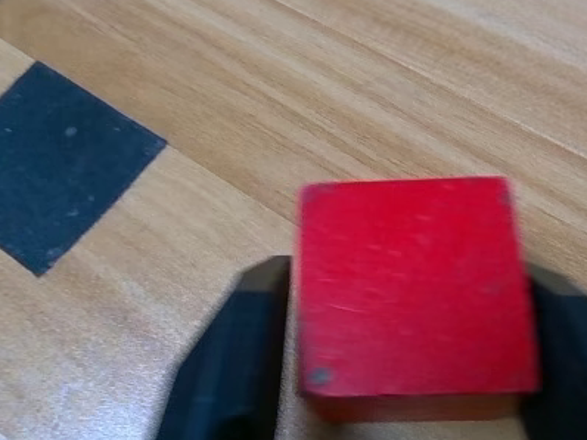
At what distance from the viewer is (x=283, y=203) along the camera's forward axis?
15.0 cm

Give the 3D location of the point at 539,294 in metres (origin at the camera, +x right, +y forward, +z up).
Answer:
(0.044, 0.100, -0.013)

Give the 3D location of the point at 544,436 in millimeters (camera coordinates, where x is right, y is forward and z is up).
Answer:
(42, 92, -36)

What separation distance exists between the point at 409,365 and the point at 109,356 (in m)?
0.08

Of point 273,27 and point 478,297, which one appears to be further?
point 273,27

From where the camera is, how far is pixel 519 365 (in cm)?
9.0

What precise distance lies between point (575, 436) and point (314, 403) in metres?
0.04

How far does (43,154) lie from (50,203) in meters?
0.02

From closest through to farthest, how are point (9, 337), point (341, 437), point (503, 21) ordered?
point (341, 437)
point (9, 337)
point (503, 21)

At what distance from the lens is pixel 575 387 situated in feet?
0.27

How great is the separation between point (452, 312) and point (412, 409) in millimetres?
23

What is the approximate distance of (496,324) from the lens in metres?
0.09

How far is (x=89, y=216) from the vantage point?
15.8cm

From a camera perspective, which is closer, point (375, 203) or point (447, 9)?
point (375, 203)

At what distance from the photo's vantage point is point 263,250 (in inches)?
5.72

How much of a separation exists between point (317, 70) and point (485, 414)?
10.4cm

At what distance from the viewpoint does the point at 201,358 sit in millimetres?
88

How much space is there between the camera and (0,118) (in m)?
0.18

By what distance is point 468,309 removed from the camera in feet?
0.31

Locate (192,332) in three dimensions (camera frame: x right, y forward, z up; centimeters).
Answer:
(-2.4, 13.8, -2.7)

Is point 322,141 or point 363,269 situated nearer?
point 363,269

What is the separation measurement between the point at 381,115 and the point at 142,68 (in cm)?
7.3

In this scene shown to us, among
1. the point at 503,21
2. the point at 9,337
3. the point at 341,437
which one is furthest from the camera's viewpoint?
the point at 503,21
